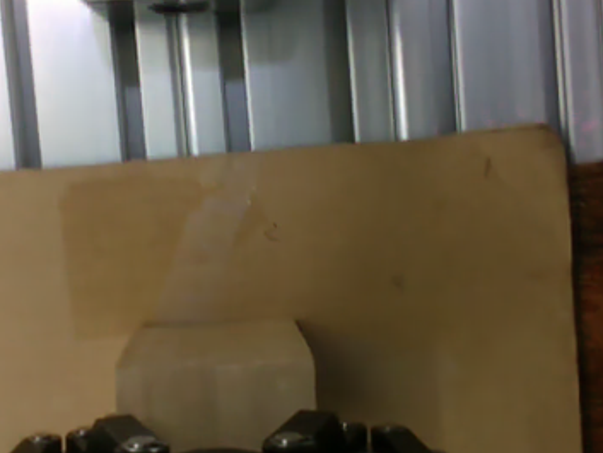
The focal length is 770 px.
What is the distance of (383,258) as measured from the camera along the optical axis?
0.956 ft

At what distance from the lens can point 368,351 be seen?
0.293 m

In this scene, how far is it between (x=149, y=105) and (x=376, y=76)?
86 millimetres

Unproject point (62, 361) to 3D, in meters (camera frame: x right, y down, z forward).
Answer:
(-0.089, 0.050, 0.281)

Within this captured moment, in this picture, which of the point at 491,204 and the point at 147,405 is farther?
the point at 491,204

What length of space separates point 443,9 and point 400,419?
0.154 metres

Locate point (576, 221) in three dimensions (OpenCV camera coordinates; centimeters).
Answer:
(10.3, -0.2, 30.2)

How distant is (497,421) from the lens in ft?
0.985

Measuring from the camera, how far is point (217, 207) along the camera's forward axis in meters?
0.283

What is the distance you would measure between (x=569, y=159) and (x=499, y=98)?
0.035 metres

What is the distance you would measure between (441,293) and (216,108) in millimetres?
109

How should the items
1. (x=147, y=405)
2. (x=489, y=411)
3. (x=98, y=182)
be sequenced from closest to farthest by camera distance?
(x=147, y=405), (x=98, y=182), (x=489, y=411)

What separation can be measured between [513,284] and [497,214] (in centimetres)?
2.7

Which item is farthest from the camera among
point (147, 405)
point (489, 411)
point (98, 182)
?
point (489, 411)

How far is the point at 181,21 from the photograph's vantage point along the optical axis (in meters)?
0.284

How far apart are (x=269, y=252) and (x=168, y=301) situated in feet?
0.137

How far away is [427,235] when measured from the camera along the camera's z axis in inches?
11.54

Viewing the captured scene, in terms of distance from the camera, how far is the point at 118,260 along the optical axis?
0.281m

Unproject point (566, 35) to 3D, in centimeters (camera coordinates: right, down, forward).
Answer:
(9.9, -7.2, 30.0)

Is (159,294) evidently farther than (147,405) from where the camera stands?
Yes

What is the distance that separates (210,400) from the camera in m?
0.196

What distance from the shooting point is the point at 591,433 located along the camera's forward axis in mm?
308
